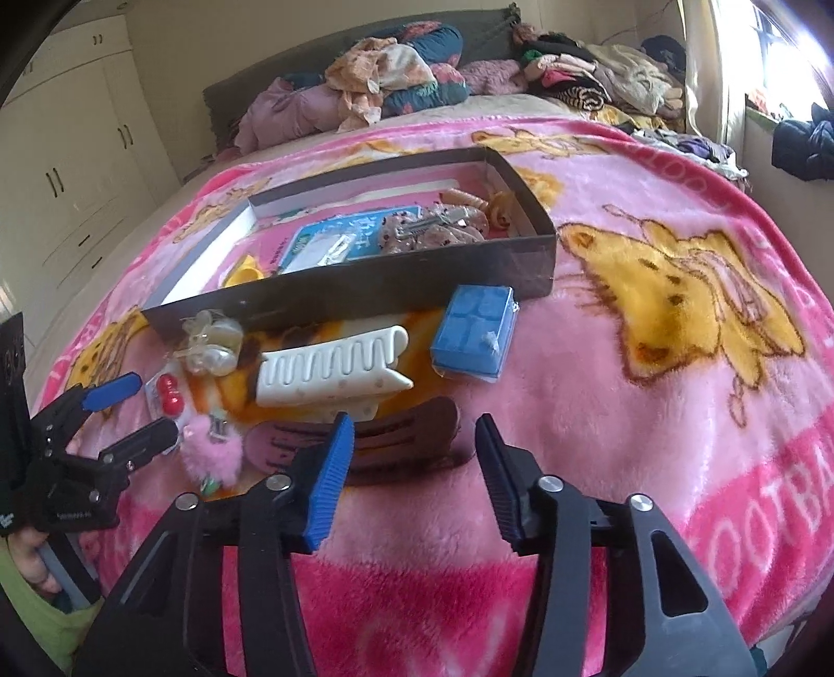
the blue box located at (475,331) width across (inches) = 1.3
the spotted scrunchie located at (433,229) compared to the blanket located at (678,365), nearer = blanket
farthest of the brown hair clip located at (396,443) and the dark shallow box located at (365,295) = dark shallow box
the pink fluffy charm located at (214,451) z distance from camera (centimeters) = 12.1
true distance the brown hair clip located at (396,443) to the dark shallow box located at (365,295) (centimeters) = 8.5
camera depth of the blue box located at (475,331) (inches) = 5.4
